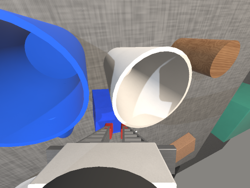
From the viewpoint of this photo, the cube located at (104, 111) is 143 mm away.
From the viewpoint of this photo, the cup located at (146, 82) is 149 mm away.
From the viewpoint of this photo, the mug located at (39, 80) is 124 mm away.
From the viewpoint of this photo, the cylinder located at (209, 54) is 136 mm away.
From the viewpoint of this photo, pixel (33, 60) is 130 mm away.
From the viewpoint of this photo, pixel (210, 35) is 215 mm away.
